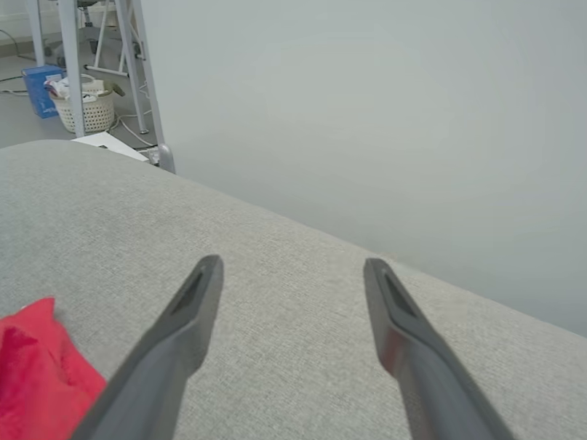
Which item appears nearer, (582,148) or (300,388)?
(300,388)

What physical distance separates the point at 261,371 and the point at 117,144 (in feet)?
3.271

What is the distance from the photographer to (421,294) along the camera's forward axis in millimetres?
331

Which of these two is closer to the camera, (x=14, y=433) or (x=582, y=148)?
(x=14, y=433)

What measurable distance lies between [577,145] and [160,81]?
0.713m

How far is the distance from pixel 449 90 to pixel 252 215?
0.275 meters

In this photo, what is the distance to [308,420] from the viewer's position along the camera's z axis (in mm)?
216

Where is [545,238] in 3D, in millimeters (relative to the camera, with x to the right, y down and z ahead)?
(305, 22, 440)

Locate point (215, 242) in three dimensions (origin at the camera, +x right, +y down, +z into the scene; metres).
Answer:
(-0.079, 0.023, 0.356)

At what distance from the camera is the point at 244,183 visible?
0.729 metres

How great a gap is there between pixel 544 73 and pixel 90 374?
48.5cm

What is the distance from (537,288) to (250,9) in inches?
21.92

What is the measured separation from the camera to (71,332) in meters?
0.254

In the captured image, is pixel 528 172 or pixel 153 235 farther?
pixel 528 172

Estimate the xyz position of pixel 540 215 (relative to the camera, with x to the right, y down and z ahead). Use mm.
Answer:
(293, -5, 433)

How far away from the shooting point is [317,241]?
38.5 centimetres

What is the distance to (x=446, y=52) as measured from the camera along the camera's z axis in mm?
416

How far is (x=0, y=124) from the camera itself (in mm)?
1645

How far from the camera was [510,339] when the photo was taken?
0.973ft

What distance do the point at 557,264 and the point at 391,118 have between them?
274mm

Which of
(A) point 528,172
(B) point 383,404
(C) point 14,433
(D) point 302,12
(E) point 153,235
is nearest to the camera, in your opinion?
(C) point 14,433

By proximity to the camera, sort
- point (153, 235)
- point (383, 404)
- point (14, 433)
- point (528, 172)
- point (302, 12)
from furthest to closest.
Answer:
point (302, 12), point (528, 172), point (153, 235), point (383, 404), point (14, 433)

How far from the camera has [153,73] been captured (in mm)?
746
